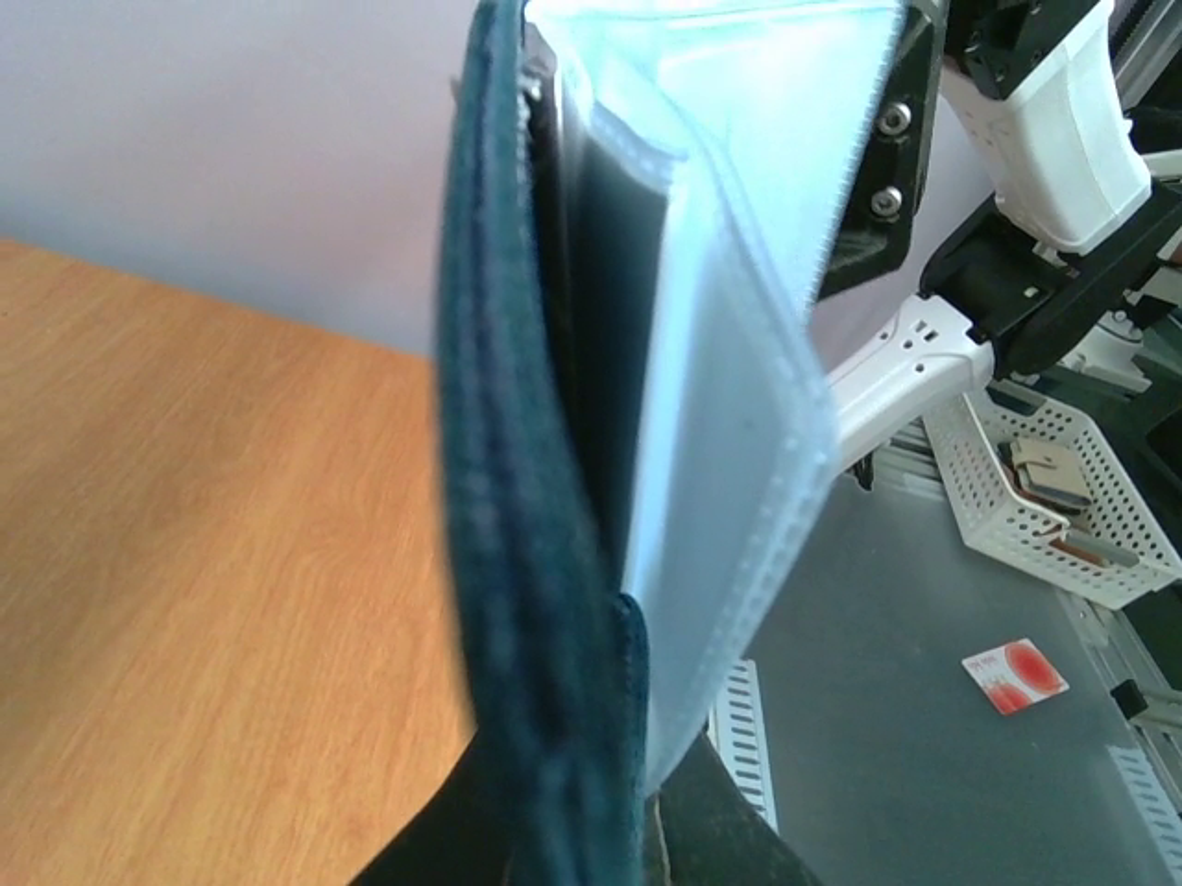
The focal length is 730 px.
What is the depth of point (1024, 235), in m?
0.424
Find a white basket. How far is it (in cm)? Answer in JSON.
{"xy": [1007, 526], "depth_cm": 74.3}
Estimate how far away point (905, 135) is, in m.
0.174
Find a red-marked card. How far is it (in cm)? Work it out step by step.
Location: (1016, 674)
Endpoints: (1003, 646), (1029, 706)
Size in the image = sqrt((1029 - 1003)^2 + (706 - 646)^2) = 65 px
Real size: about 5.6 cm
Distance = focal length * real size / size in the image = 730 * 5.6 / 65 = 62.9 cm
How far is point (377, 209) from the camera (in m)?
0.686
